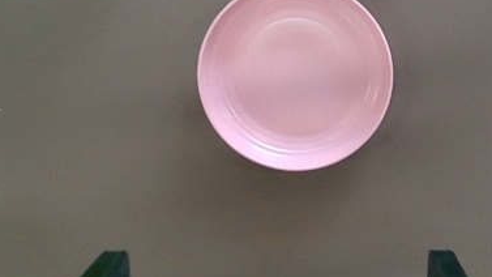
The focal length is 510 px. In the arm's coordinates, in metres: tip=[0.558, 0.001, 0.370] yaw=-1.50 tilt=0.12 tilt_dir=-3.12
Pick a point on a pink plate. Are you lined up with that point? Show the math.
Pink plate: pixel (295, 73)
Where the gripper would land: (304, 57)
Offset right in the picture ~ -0.010 m
Offset up in the picture ~ -0.017 m
Picture right, in the arm's axes = (cos(yaw), sin(yaw)) = (cos(-1.50), sin(-1.50)) = (0.071, -0.997)
Picture up, in the arm's axes = (-sin(yaw), cos(yaw)) = (0.997, 0.071)
Move = offset right * picture right + offset up * picture up = -0.010 * (0.071, -0.997) + (-0.017) * (0.997, 0.071) = (-0.018, 0.009) m
Target = tip + move = (0.558, 0.001) + (-0.018, 0.009) = (0.540, 0.010) m
Distance to move = sqrt((-0.018)**2 + 0.009**2) = 0.02012 m
Lined up (within 0.02 m)? 0.02012 >= 0.02, so no
